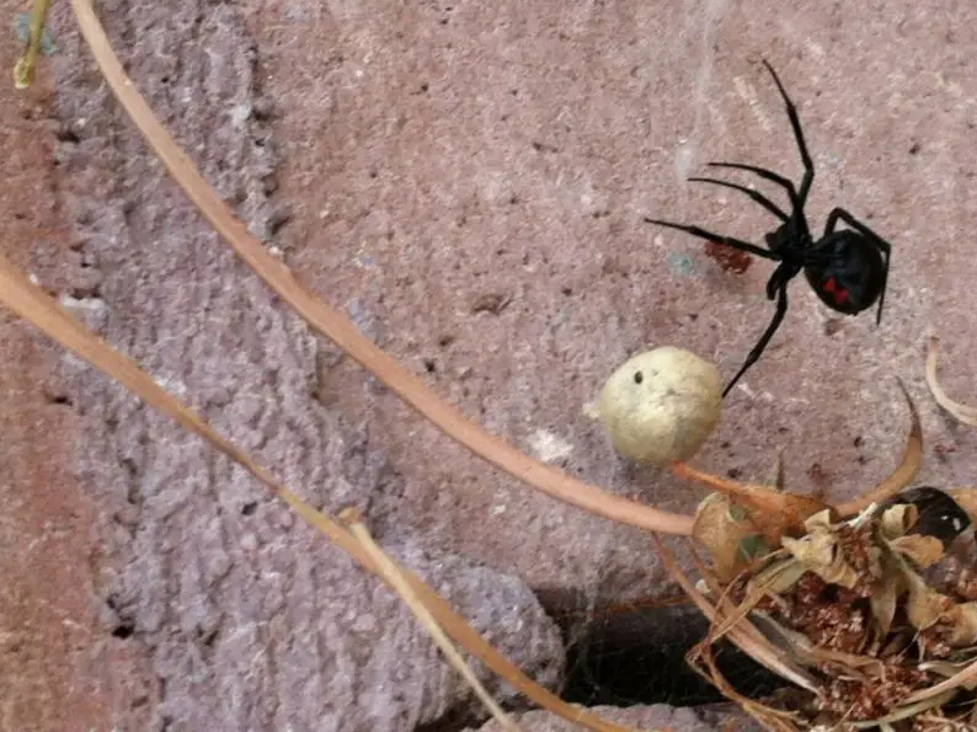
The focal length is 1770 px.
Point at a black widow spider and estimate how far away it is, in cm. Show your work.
Position in the image: (799, 251)
Edges: (762, 62), (877, 324)
Span in pixels = sqrt((877 - 762)^2 + (324 - 62)^2) = 286 px
Actual span: about 4.0 cm
Depth = focal length * actual span / span in pixels = 1770 * 4.0 / 286 = 24.8 cm
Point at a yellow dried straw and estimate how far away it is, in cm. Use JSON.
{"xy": [332, 315], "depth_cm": 21.0}
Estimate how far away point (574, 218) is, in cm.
24.7
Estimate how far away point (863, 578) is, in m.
0.203
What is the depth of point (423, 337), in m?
0.236
